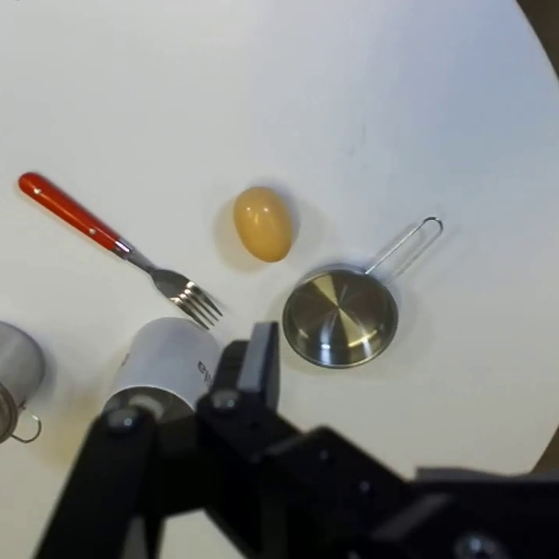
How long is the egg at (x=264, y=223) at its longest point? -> About 2.4 in
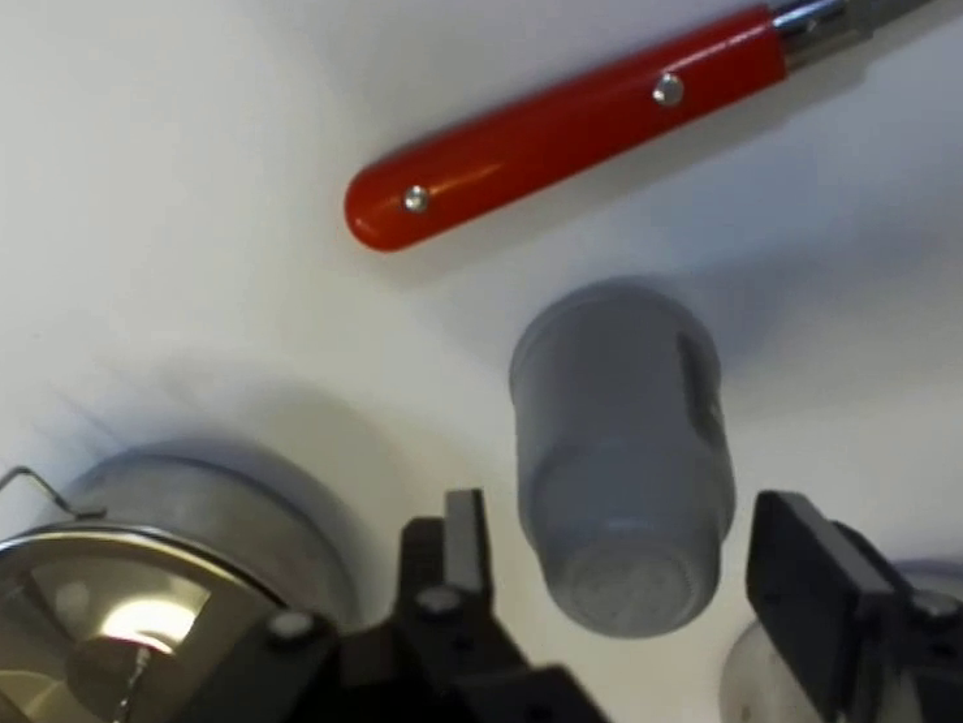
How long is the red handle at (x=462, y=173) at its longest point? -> About 3.4 in
